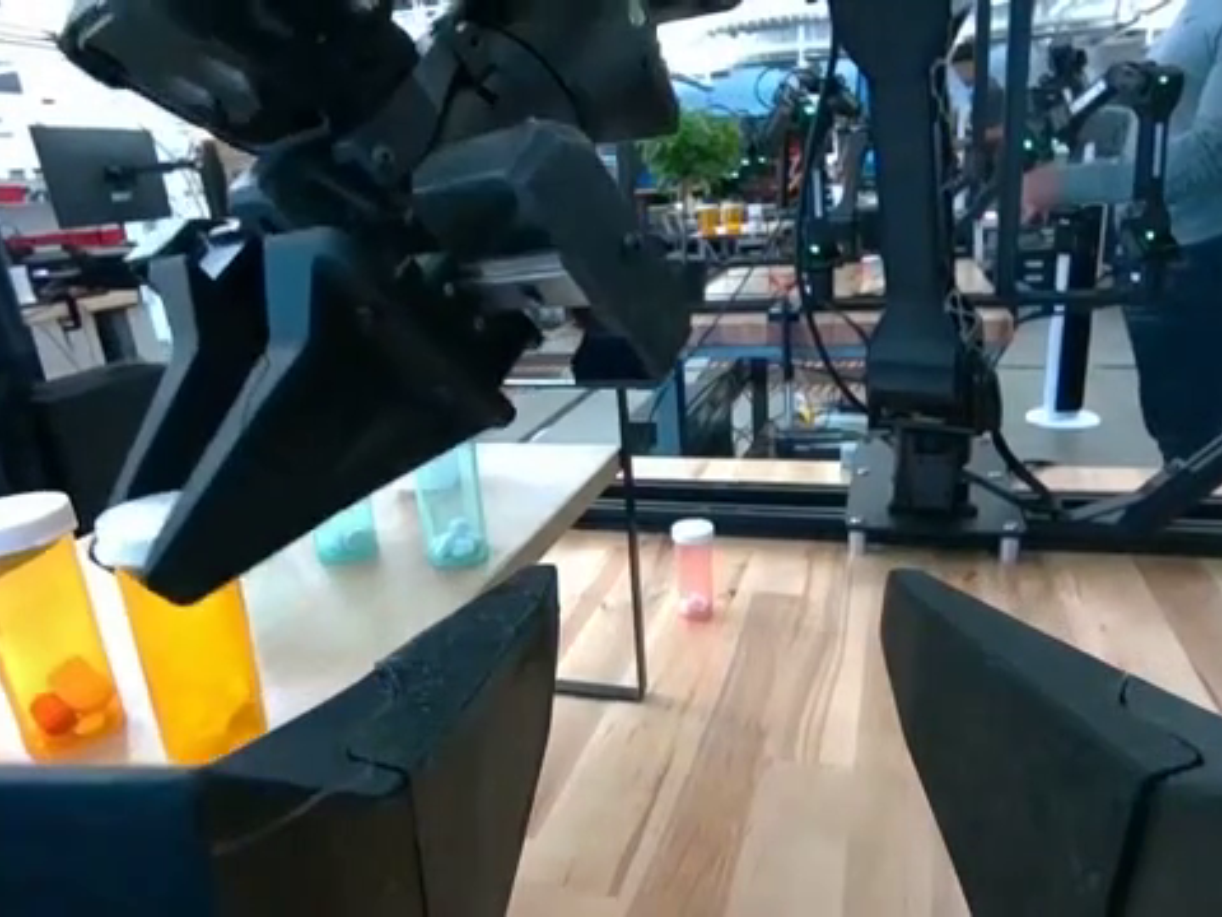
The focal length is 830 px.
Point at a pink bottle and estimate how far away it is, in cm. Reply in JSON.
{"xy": [693, 531], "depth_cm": 52.5}
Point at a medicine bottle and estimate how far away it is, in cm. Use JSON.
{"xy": [3, 538], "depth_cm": 18.6}
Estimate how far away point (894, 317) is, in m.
0.581
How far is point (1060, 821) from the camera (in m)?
0.070
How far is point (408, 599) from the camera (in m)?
0.269
